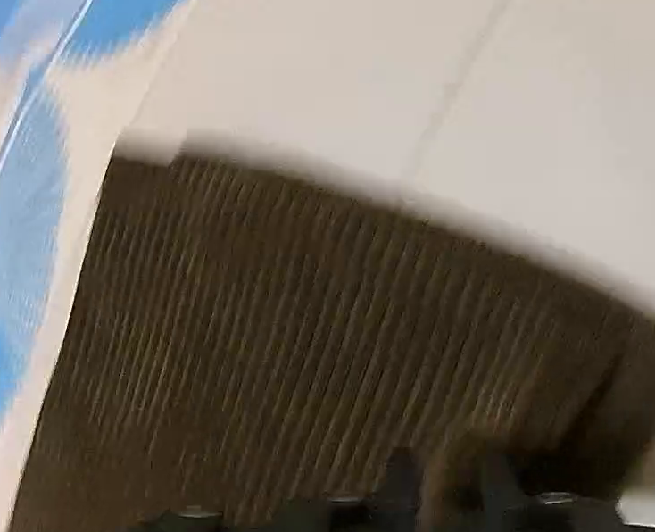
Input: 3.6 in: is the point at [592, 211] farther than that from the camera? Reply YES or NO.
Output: YES
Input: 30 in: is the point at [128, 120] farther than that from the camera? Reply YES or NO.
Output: NO
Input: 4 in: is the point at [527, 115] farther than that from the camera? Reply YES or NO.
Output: YES
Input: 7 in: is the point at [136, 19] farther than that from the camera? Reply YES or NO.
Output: YES
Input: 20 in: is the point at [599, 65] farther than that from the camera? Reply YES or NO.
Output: NO
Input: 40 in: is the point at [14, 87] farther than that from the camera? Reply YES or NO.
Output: NO
